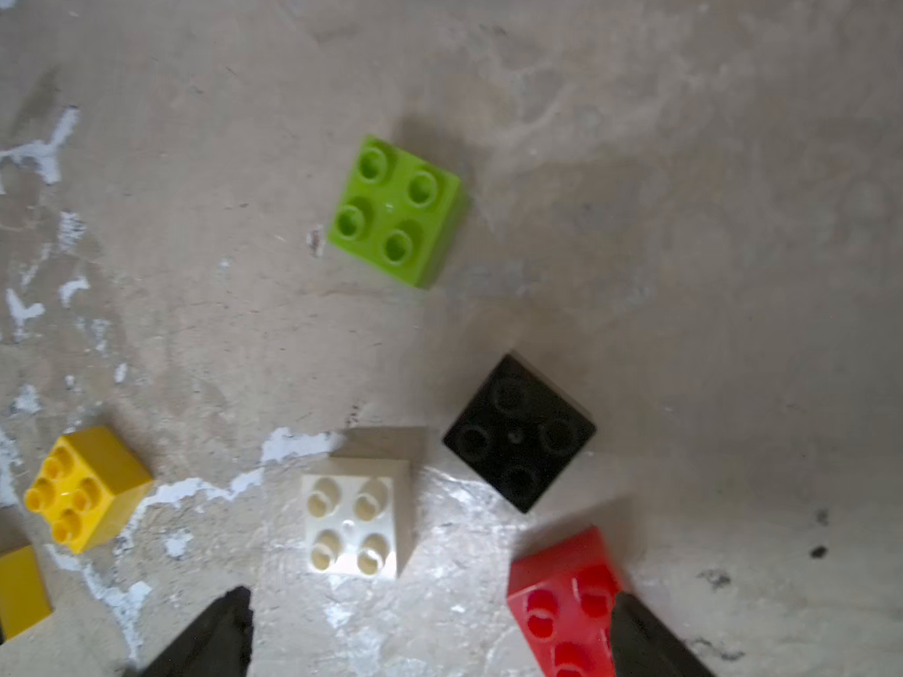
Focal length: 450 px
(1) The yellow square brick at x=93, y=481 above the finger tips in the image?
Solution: yes
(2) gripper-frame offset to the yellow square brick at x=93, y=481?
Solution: 4.9 inches to the left, 1.0 inches down, 2.7 inches forward
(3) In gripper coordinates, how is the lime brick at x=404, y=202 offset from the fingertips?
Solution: 0.2 inches to the left, 2.7 inches up, 2.9 inches forward
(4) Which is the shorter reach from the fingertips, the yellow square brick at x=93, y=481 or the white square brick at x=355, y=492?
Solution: the white square brick
